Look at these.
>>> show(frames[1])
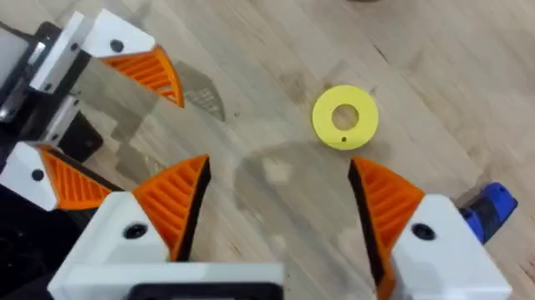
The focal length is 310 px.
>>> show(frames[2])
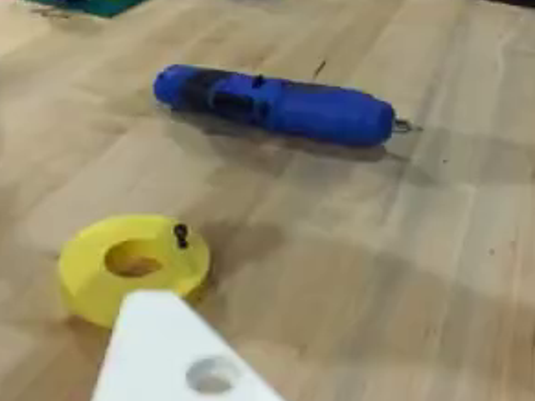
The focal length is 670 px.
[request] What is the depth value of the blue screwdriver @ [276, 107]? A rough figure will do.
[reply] 55 cm
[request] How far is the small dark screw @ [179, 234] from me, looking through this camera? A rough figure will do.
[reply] 41 cm
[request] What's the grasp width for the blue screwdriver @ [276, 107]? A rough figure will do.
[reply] 4 cm
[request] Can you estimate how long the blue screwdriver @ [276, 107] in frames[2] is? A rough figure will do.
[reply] 21 cm
